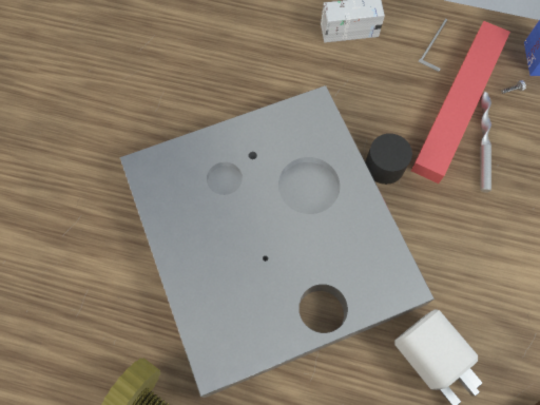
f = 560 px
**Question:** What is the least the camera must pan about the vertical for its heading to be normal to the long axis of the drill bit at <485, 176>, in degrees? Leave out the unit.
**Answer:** 82

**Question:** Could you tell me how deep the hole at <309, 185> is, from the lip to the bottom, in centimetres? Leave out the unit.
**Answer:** 1

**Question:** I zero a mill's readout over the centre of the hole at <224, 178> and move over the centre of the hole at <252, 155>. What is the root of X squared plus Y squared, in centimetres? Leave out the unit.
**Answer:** 3

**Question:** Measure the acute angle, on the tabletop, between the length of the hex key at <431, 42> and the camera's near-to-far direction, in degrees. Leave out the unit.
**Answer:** 32

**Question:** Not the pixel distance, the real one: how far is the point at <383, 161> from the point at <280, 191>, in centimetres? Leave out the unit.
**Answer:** 9

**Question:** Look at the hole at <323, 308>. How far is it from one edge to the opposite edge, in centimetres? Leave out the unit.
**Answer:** 4

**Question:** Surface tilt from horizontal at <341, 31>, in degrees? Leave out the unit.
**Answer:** 90

